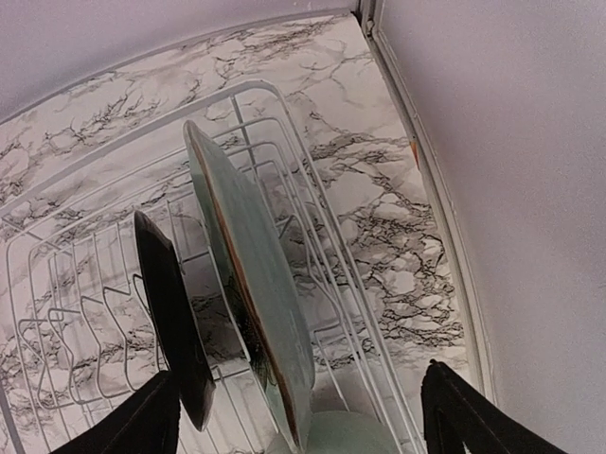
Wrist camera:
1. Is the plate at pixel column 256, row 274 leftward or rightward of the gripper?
Looks like left.
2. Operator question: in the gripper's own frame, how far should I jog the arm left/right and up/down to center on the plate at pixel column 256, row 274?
It's 13 mm to the left and 30 mm up.
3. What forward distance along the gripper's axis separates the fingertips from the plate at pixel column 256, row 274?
The plate at pixel column 256, row 274: 22 mm.
